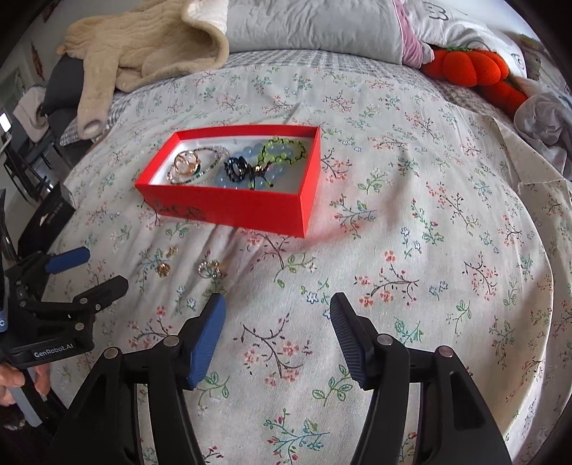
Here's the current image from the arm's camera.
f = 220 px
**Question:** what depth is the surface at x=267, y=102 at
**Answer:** 36.1 centimetres

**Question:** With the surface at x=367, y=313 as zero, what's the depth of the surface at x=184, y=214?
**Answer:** 6.5 centimetres

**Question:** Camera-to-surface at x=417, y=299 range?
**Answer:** 15.3 centimetres

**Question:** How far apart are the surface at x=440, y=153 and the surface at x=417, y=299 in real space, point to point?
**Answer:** 23.2 centimetres

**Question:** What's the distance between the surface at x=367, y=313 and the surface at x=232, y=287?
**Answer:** 11.2 centimetres

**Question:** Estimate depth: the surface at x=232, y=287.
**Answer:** 17.8 centimetres

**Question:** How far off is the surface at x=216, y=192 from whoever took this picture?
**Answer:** 16.9 centimetres

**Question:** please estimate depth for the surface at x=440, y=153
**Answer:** 24.0 centimetres

